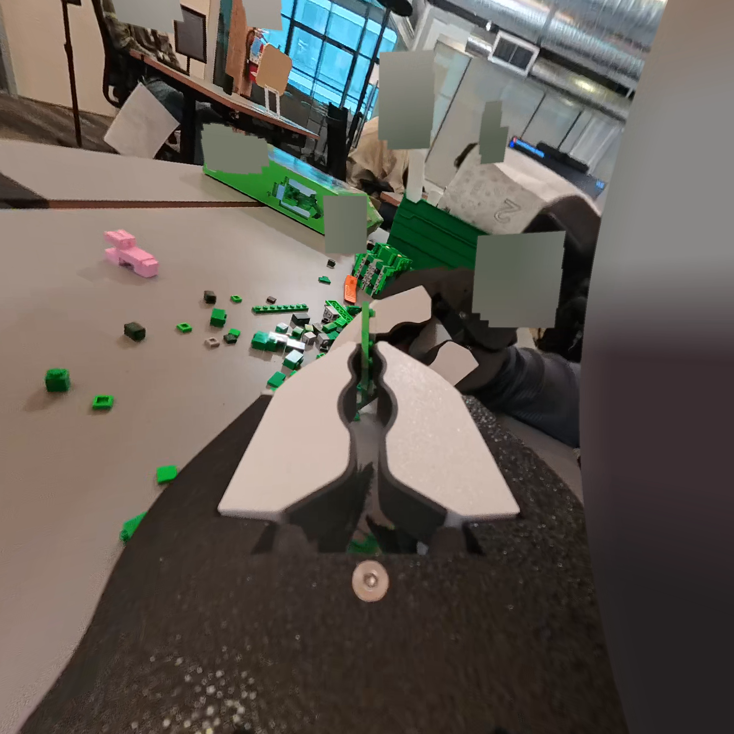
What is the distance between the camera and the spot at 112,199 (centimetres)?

It's roughly 35.8 centimetres from the lens.

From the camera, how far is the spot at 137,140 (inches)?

Somewhere near 83.3 inches.

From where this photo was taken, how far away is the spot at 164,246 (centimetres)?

Somewhere near 32.5 centimetres.

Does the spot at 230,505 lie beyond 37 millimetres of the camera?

Yes.

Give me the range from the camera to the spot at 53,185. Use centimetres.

It's about 32.9 centimetres away.

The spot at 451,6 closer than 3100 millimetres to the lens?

No.

